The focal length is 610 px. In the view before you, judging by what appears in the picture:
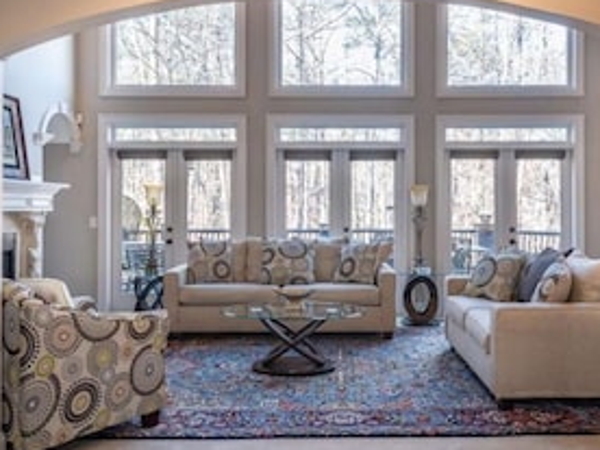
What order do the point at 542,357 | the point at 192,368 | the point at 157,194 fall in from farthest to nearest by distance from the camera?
1. the point at 157,194
2. the point at 192,368
3. the point at 542,357

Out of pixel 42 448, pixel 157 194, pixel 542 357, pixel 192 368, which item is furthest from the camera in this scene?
pixel 157 194

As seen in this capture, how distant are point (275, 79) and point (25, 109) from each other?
2664 millimetres

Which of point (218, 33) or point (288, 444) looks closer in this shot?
point (288, 444)

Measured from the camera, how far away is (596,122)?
6864mm

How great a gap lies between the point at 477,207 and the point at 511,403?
3741 mm

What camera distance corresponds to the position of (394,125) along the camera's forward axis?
7.07 meters

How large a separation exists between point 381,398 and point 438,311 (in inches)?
117

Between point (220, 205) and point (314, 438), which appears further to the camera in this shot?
point (220, 205)

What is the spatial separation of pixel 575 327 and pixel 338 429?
1586 millimetres

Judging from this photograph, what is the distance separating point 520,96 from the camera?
6.94m

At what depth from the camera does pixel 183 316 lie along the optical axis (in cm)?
586

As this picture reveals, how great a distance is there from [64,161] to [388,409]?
207 inches

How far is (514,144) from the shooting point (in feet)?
23.0

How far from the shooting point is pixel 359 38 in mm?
7098

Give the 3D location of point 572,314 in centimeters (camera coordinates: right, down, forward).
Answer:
(170, 55, 365)

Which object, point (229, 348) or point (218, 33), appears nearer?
point (229, 348)

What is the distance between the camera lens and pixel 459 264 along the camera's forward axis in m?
7.13

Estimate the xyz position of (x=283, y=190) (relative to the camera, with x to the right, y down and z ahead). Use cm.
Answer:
(-17, -42, 721)

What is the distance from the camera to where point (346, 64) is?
23.3 ft

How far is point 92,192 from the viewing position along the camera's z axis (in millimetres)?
7340

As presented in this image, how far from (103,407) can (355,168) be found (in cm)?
456

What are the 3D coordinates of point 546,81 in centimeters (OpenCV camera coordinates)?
(294, -170, 694)
